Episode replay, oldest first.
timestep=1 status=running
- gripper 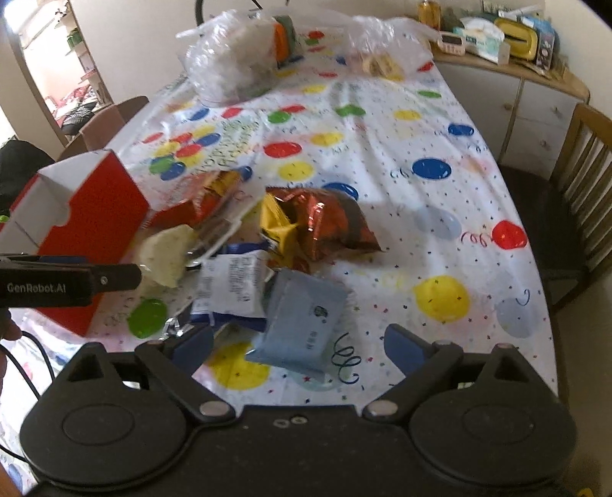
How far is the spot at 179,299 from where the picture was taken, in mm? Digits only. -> 266
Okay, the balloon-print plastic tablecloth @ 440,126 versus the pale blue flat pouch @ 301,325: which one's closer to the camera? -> pale blue flat pouch
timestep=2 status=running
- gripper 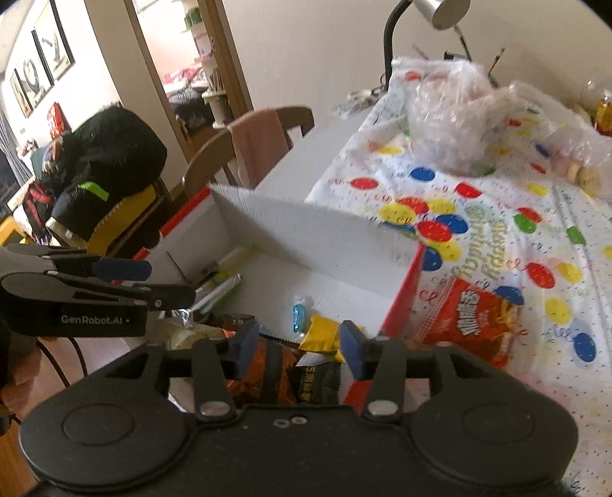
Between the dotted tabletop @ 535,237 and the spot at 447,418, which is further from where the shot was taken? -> dotted tabletop @ 535,237
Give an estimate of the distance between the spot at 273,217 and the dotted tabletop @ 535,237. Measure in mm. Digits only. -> 392
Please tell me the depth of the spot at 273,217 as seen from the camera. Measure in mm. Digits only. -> 336
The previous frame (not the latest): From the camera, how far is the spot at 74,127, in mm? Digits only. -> 2181
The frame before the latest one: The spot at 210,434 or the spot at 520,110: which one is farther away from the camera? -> spot at 520,110
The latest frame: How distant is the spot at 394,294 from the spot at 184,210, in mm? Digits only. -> 275
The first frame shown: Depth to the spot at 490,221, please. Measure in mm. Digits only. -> 258
